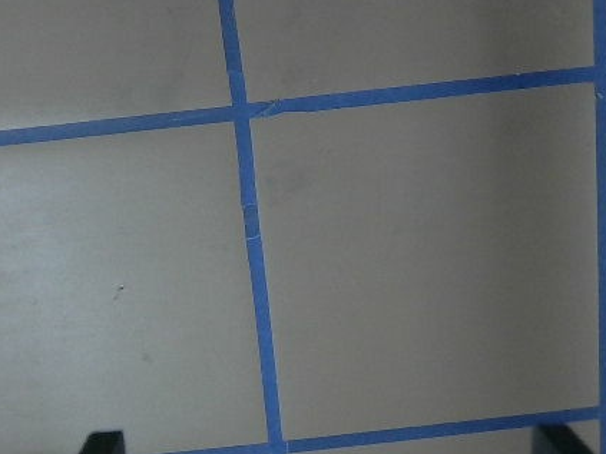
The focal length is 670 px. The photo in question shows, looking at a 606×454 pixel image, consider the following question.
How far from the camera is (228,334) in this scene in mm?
467

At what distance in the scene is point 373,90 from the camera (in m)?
0.44

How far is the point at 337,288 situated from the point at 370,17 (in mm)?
183

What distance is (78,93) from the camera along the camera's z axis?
42.7 cm

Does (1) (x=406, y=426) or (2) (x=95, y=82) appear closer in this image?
(2) (x=95, y=82)

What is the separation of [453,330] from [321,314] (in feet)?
0.31

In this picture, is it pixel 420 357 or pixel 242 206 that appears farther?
pixel 420 357

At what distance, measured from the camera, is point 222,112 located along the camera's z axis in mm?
435

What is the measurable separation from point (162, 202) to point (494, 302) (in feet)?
0.79

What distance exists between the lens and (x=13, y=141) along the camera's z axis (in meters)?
0.43

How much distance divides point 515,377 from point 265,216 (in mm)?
213

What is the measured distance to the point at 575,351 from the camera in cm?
48.6

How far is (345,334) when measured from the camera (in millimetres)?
473

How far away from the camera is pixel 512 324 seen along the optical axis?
47.9 cm

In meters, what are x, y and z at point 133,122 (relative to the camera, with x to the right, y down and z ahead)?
(-0.111, -0.069, 0.433)

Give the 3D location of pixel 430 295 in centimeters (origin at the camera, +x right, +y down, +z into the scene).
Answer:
(8.9, 4.8, 47.1)

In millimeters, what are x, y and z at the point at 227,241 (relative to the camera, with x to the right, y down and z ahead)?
(-52, 10, 453)

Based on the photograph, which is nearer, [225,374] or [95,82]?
[95,82]

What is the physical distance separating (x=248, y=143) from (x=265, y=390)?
0.575 feet

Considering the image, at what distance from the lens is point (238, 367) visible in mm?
473

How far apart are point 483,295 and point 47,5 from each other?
13.78 inches
